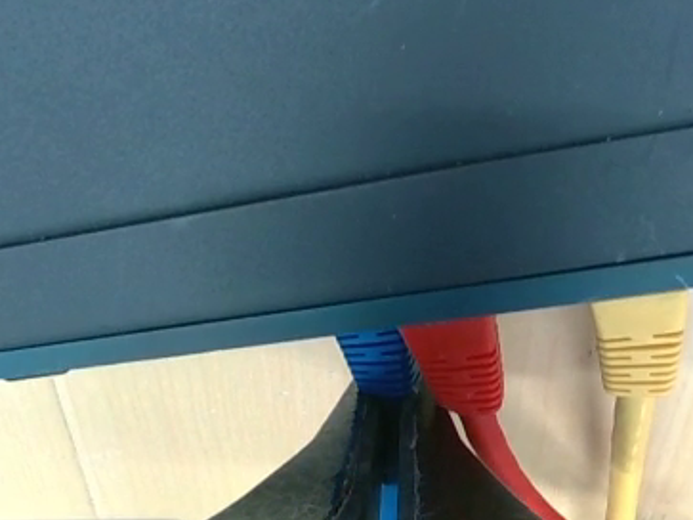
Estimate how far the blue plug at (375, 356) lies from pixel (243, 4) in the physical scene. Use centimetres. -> 6.6 centimeters.
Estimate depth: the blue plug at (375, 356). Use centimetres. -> 12.2 centimeters.
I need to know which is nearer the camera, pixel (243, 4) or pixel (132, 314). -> Pixel (243, 4).
